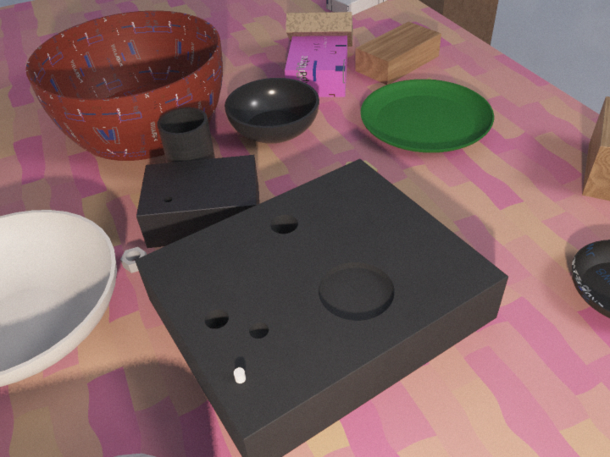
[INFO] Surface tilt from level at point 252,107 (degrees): 47
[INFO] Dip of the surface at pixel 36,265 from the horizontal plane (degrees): 29
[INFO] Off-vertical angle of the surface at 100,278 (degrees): 49
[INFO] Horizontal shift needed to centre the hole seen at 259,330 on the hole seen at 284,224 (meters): 0.105
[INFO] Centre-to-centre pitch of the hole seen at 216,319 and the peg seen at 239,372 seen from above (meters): 0.051
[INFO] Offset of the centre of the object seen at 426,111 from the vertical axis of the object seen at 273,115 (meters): 0.168
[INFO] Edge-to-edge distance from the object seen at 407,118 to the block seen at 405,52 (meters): 0.019
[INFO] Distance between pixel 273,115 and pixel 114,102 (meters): 0.186
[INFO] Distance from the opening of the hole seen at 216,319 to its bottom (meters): 0.018
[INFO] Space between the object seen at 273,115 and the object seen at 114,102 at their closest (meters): 0.009
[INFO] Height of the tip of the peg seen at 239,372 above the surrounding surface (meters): 0.007
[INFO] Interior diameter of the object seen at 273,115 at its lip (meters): 0.097
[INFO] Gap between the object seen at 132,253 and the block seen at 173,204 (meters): 0.009
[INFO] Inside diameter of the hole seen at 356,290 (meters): 0.054
